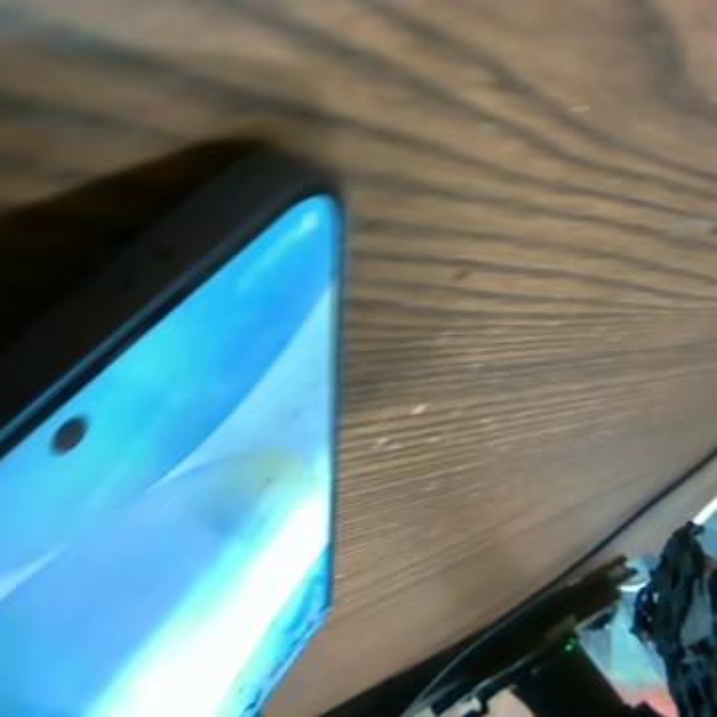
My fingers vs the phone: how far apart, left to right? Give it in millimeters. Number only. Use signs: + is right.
-15
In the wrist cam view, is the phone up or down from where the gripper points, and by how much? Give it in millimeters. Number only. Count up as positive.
37
